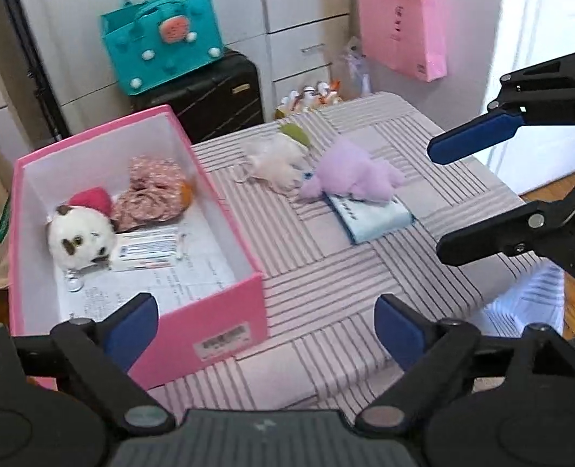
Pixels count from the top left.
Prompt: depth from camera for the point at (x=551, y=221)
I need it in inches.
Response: ~5.2 in.

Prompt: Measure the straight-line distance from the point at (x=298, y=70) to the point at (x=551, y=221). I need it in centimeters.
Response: ~137.4 cm.

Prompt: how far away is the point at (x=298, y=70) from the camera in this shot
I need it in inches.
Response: ~54.2 in.

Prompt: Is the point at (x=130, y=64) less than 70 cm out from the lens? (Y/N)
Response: N.

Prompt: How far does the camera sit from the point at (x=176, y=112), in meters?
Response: ~0.988 m.

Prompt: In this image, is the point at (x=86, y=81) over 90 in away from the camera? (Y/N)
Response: N.

